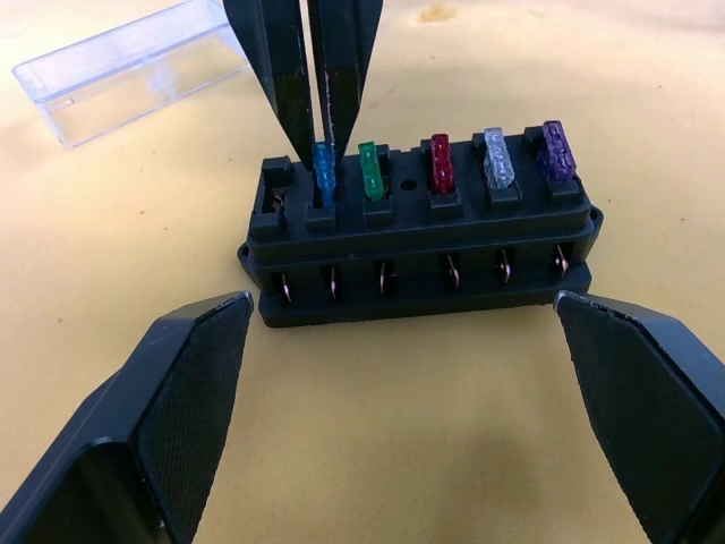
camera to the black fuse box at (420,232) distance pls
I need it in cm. 11.7 cm
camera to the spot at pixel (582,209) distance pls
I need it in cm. 11.3 cm
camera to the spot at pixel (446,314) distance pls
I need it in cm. 13.3 cm
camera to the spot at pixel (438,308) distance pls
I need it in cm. 13.0 cm
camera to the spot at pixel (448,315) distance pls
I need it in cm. 13.3 cm
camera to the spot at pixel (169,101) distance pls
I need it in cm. 20.6 cm
